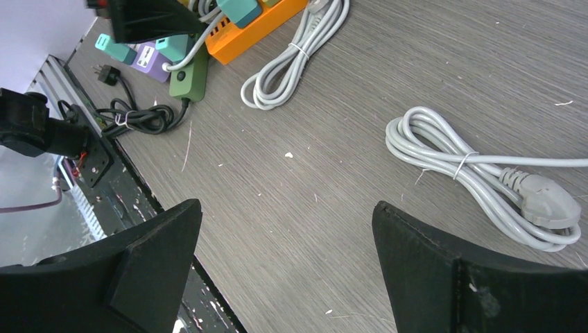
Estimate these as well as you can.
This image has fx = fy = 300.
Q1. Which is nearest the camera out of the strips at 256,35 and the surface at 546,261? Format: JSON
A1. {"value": "surface at 546,261"}

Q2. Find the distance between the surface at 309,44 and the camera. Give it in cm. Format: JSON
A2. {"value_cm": 36.8}

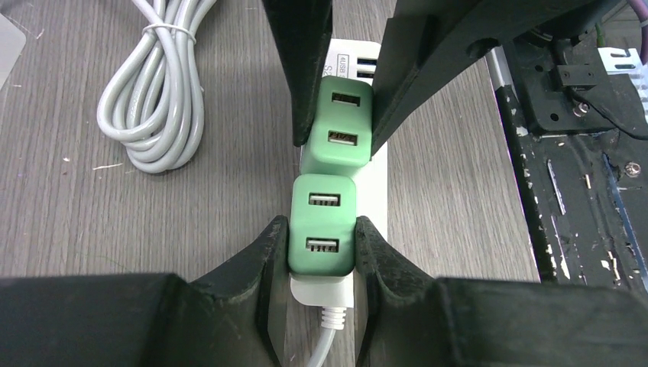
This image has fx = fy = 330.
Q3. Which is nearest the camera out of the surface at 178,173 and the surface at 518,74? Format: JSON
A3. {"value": "surface at 178,173"}

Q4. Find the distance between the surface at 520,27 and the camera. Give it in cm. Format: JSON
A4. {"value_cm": 8.3}

